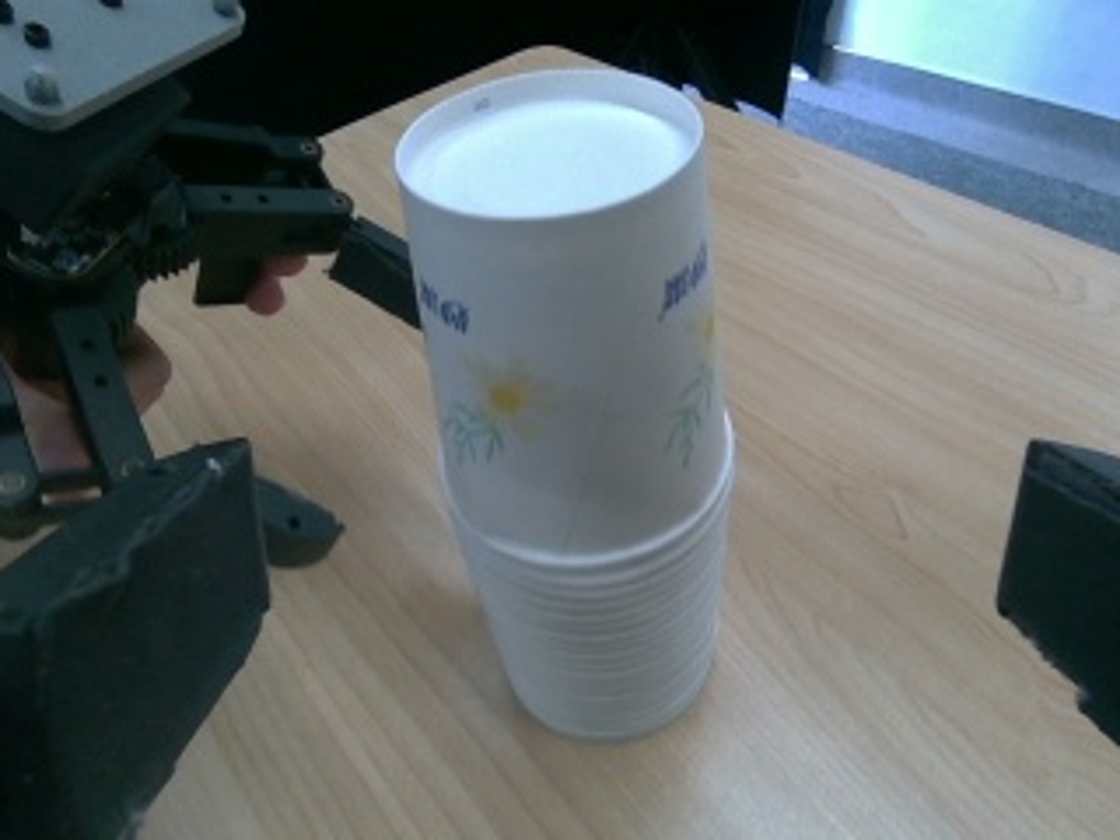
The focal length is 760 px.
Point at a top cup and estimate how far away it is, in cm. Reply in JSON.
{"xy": [551, 162], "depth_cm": 12.8}
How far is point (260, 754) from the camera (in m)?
0.25
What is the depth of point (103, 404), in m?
0.17
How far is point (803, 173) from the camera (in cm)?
45.3
